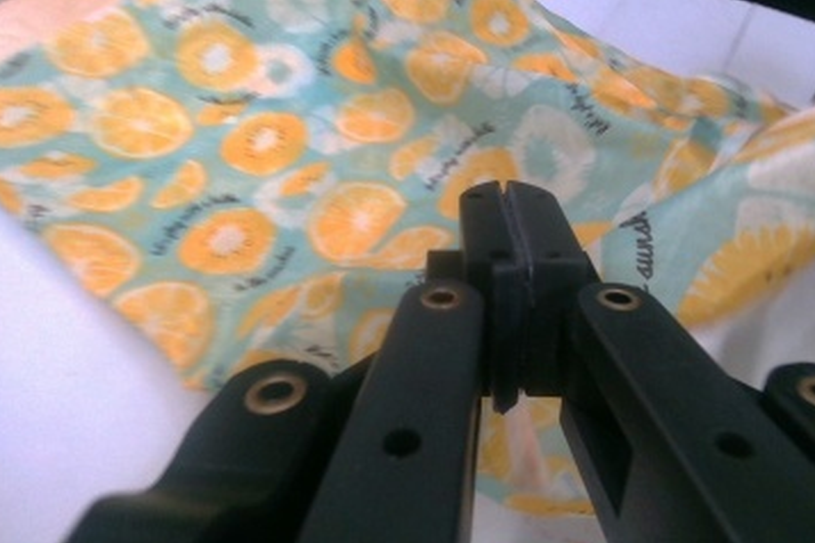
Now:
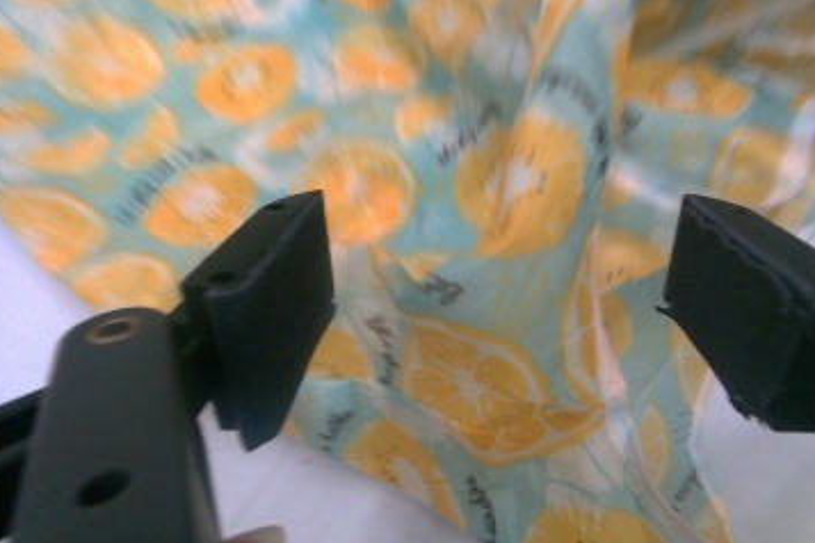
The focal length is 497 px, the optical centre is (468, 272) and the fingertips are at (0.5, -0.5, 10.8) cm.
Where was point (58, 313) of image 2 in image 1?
[97, 330]
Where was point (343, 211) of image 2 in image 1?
[350, 241]
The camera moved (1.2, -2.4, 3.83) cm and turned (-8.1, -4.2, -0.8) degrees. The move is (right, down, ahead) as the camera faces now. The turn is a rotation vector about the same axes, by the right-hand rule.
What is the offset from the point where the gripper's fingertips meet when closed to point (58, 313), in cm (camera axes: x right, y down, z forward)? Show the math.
Match in image 1: (97, 330)
Lens distortion: small
Without the rotation = (97, 330) rotated by (8.1, 4.2, 0.8) degrees = (152, 254)
Parallax in x = 152 - 58 = 94 px
Pixels from centre = 152 - 468 = -316 px
Depth = (focal length * move right - pixels from centre * move ahead) / parallax = (497 * 1.2 - (-316) * 3.83) / 94 = (596.4 - (-1210.28)) / 94 = 1806.68 / 94 = 19.2 cm
Right of the camera: about -16.0 cm
Down from the camera: about 1.6 cm
From the fingertips = (right, down, depth) - fingertips = (-16.0, 1.6, 19.2) - (0.5, -0.5, 10.8) = (-16.5, 2.1, 8.4) cm
Between the fingers? no
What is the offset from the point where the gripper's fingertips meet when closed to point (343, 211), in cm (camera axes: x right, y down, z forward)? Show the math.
Match in image 1: (350, 241)
Lens distortion: small
Without the rotation = (350, 241) rotated by (8.1, 4.2, 0.8) degrees = (387, 169)
Parallax in x = 387 - 343 = 44 px
Pixels from centre = 387 - 468 = -81 px
Depth = (focal length * move right - pixels from centre * move ahead) / parallax = (497 * 1.2 - (-81) * 3.83) / 44 = (596.4 - (-310.23)) / 44 = 906.63 / 44 = 20.6 cm
Right of the camera = (x - centre x) * depth / focal length = (343 - 468) * 20.6 / 497 = -5.2 cm
Down from the camera = (y - centre y) * depth / focal length = (211 - 272) * 20.6 / 497 = -2.5 cm
From the fingertips = (right, down, depth) - fingertips = (-5.2, -2.5, 20.6) - (0.5, -0.5, 10.8) = (-5.7, -2.0, 9.8) cm
Between the fingers? no
